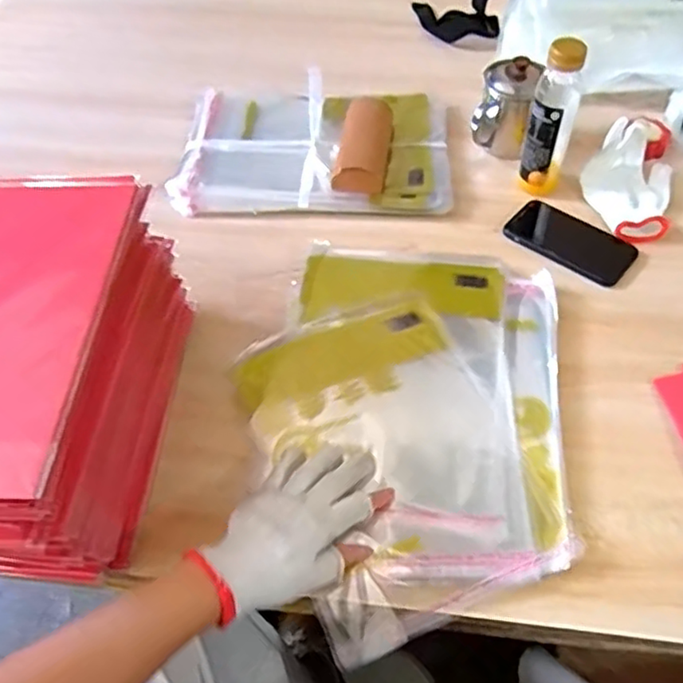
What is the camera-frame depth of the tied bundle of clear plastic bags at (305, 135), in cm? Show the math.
Edge pixels: (164, 185), (451, 184)
Actual size across the line of sight ≈ 37.4 cm
Size in the image = √((451 - 164)² + (185 - 184)²) = 287 px
Focal length ≈ 630 px
Distance from the camera = focal length × actual size / size in the image = 630 × 37.4 / 287 = 82.1 cm
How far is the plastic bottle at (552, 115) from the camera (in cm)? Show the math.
Edge pixels: (573, 37), (530, 194)
Actual size across the line of sight ≈ 19.2 cm
Size in the image = √((573 - 530)² + (194 - 37)²) = 163 px
Distance from the camera = focal length × actual size / size in the image = 630 × 19.2 / 163 = 74.2 cm
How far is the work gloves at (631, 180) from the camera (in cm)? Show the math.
Edge pixels: (625, 117), (626, 241)
Actual size across the line of sight ≈ 15.9 cm
Size in the image = √((626 - 625)² + (241 - 117)²) = 124 px
Distance from the camera = focal length × actual size / size in the image = 630 × 15.9 / 124 = 80.8 cm
